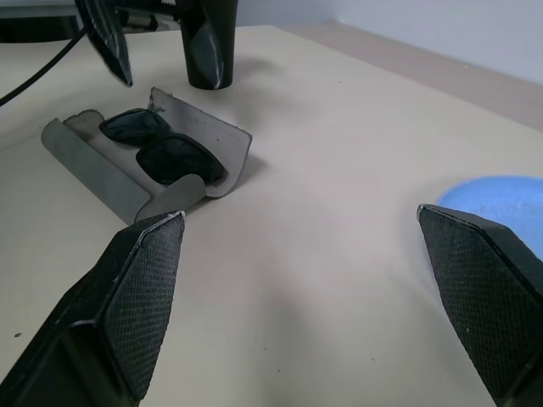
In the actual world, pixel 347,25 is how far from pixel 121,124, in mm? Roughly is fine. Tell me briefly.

About 685 mm, straight-line.

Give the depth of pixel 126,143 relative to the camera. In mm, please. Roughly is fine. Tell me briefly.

The depth is 299 mm.

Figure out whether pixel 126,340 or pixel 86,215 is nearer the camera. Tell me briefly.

That would be pixel 126,340.

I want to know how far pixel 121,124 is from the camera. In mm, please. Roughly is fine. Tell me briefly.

Around 297 mm.

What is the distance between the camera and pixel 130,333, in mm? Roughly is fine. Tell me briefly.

That's 64 mm.

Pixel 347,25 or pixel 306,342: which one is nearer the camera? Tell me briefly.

I'd say pixel 306,342.

